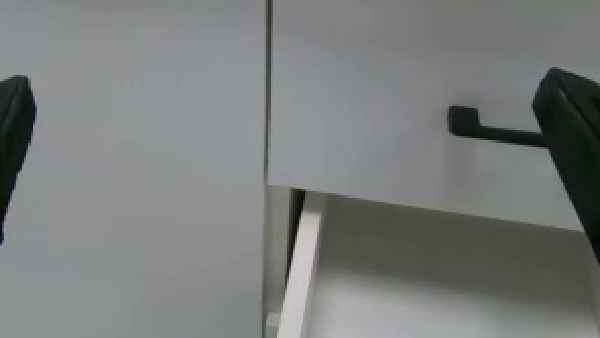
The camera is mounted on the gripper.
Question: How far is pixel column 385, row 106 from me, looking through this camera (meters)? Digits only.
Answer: 0.512

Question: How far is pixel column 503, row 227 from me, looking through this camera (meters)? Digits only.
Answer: 0.799

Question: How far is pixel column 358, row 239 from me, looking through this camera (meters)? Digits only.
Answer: 0.774

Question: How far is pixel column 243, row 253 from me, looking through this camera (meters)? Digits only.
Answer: 0.660

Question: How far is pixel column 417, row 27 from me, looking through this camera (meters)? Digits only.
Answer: 0.460

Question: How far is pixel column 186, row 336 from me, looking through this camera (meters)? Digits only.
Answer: 0.787

